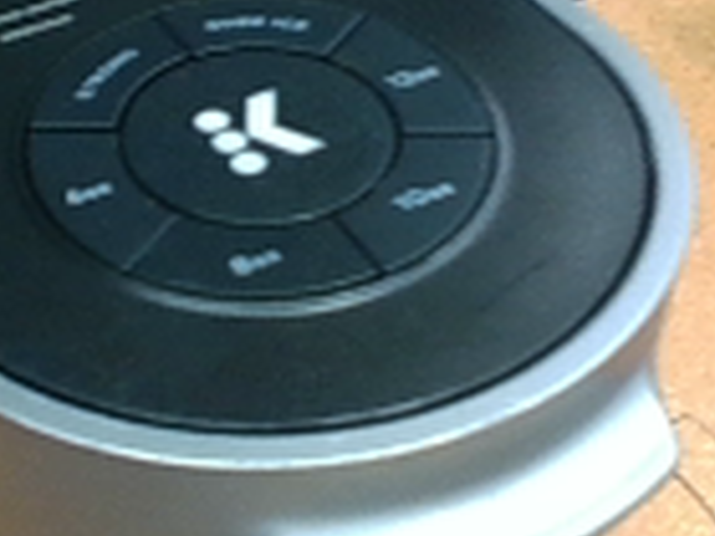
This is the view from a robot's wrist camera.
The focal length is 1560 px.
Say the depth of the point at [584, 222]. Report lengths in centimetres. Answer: 20.9 cm.
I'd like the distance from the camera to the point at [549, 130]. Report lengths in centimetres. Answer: 22.3 cm.
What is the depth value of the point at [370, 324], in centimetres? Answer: 19.4 cm.
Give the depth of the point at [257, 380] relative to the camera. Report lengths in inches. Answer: 7.3 in.
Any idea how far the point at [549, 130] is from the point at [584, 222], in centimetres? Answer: 1.9 cm.
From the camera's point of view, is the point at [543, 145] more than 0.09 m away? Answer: Yes.
